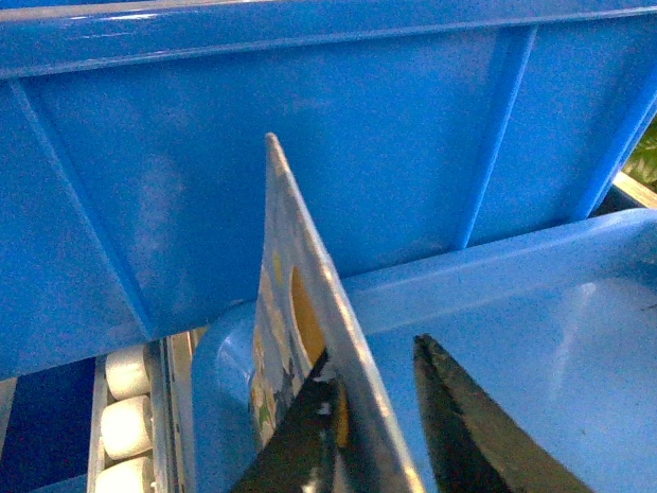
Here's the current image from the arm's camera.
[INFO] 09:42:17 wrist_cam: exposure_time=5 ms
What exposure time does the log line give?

5 ms

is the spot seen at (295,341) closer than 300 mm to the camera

yes

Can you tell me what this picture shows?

A pointed, shiny metallic piece sticks up in front of blue plastic containers, with a strip of white rollers at the lower left and a dark pixelated patch near the bottom.

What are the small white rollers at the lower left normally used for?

Letting boxes or bins slide along

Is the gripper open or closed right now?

Can't tell from this view

